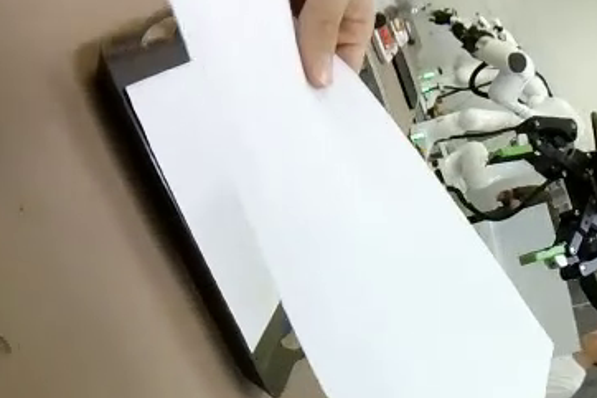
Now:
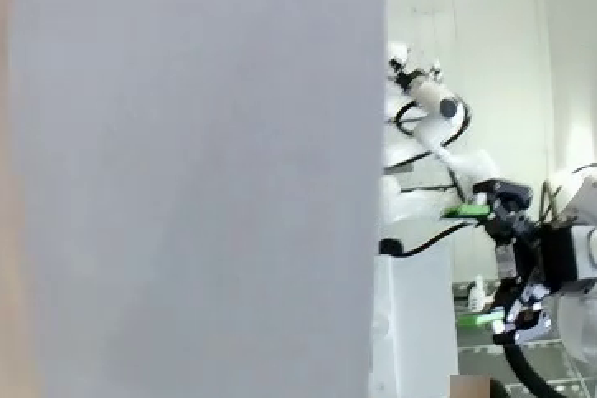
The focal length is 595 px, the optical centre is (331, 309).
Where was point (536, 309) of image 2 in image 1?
out of view
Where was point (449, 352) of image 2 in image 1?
[563, 306]
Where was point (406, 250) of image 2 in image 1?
[505, 210]
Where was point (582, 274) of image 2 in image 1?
out of view
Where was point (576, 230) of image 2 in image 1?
out of view
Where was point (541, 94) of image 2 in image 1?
out of view
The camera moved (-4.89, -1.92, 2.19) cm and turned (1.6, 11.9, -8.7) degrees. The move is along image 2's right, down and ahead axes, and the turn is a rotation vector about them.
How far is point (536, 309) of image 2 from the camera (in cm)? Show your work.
Same point in image 1: out of view, so can't triangulate
Estimated depth ~ 54.1 cm
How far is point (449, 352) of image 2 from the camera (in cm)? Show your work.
Same point in image 1: (563, 306)
Lens distortion: too large to triangulate
Estimated depth ~ 248.6 cm
